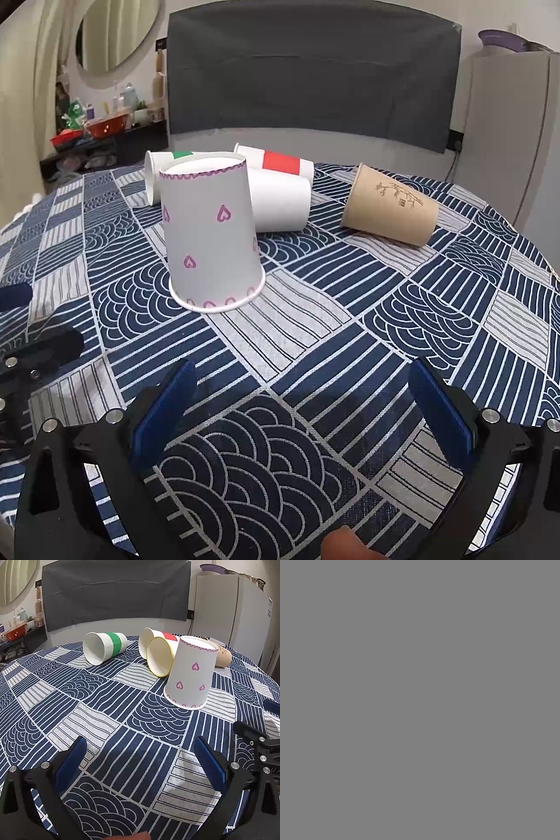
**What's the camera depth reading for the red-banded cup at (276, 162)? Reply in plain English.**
Close to 26.6 cm.

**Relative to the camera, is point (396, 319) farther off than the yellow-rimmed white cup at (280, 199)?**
no

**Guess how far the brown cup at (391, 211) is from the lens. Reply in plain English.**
I'd say 21.6 cm.

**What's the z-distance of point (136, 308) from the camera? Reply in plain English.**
17.3 cm, roughly.

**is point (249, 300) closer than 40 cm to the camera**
yes

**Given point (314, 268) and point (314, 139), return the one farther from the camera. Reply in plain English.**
Point (314, 139), it's more distant.

